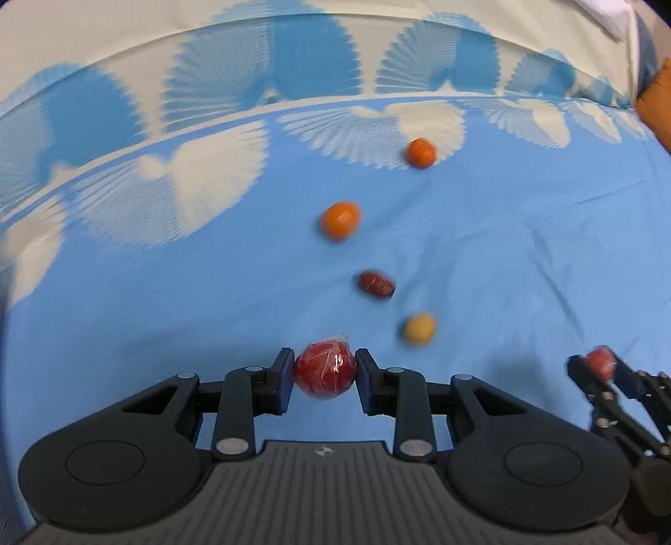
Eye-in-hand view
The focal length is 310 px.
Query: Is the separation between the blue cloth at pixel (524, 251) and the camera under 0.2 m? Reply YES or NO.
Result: NO.
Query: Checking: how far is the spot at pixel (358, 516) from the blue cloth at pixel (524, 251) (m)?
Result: 0.338 m.
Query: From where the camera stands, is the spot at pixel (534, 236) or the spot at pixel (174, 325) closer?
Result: The spot at pixel (174, 325).
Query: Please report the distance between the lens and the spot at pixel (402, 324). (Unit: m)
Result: 0.260 m.
